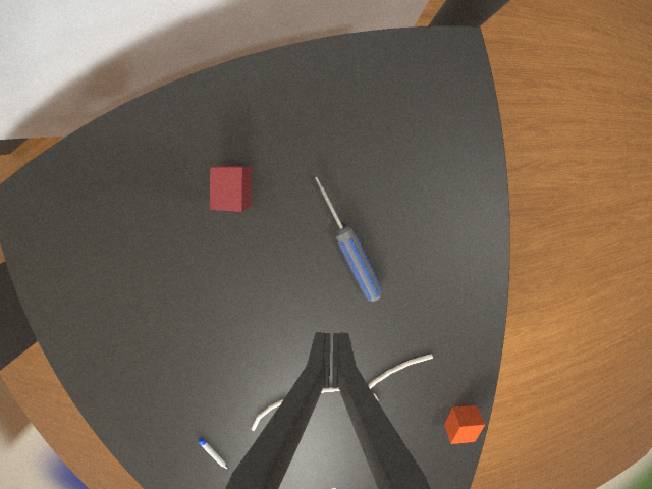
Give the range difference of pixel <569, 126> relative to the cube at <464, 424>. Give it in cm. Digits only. 71.7
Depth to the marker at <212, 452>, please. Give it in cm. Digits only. 39.5
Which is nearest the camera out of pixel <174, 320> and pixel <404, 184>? pixel <404, 184>
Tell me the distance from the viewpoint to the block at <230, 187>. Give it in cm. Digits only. 25.4
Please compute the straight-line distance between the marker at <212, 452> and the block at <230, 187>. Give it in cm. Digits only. 43.3
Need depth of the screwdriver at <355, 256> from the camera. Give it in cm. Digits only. 27.8
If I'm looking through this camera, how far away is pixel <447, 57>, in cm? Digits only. 23.5
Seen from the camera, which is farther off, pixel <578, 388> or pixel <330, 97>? pixel <578, 388>
